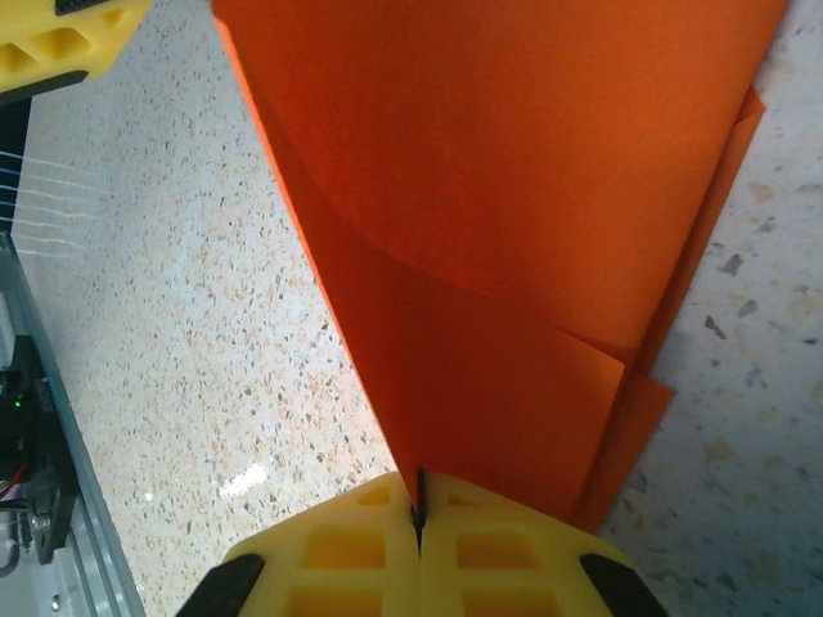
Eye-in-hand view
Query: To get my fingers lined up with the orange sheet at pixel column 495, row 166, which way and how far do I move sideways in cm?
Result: right 1.4 centimetres
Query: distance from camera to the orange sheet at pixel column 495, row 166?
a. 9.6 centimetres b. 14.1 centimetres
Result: a
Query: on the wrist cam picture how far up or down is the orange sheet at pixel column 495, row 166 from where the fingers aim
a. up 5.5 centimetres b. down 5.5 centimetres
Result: a
